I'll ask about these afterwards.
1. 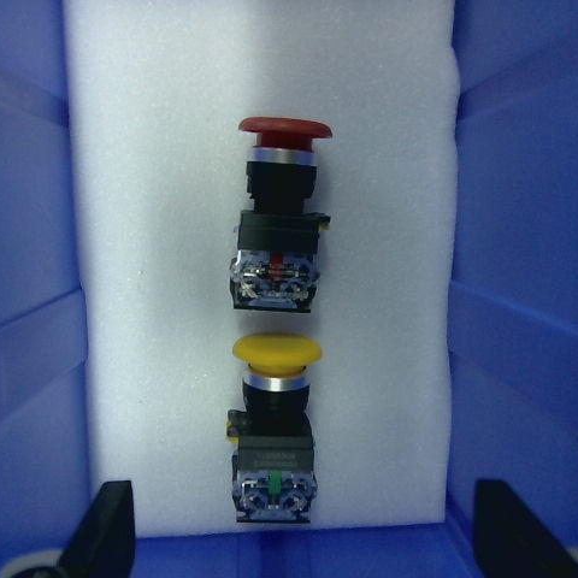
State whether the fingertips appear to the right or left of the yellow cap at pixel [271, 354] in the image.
right
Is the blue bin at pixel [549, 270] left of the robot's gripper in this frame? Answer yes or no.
No
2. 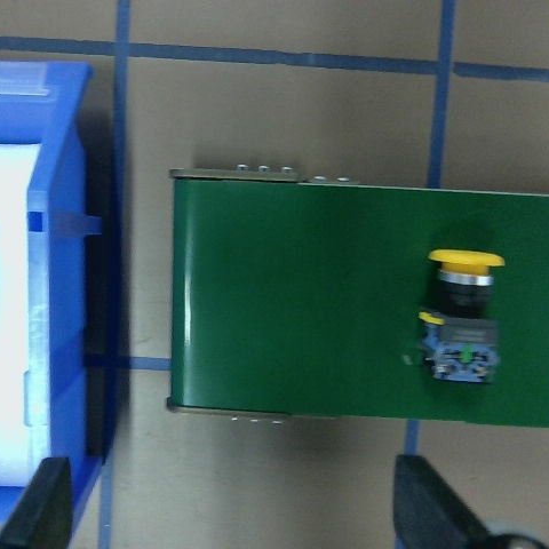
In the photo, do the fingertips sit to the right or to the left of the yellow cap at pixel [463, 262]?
left
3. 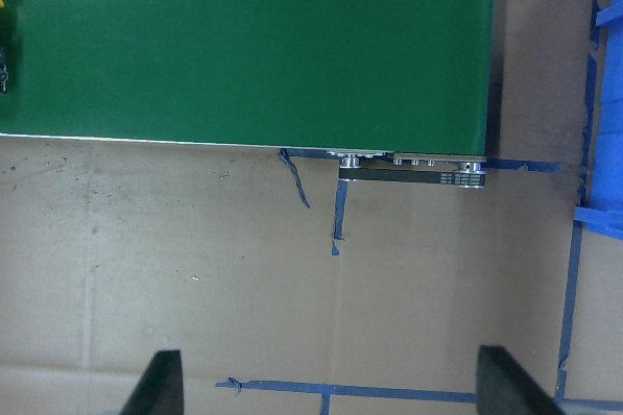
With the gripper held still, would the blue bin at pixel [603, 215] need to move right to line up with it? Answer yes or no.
No
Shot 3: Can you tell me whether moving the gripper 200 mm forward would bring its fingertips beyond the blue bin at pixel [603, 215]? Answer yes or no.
No
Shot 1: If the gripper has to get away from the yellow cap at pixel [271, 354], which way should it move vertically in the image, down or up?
down
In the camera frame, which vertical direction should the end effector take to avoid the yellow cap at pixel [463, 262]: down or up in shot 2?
down
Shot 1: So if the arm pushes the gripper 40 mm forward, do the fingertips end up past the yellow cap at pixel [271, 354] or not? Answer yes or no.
No
